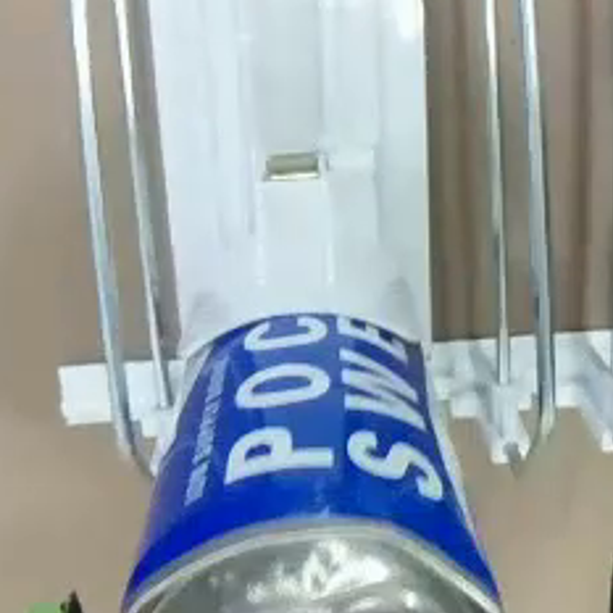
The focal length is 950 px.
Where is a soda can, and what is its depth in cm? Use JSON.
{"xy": [311, 609], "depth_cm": 11.1}
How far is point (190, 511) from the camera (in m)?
0.119
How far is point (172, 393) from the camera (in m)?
0.253
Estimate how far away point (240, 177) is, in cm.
23.2
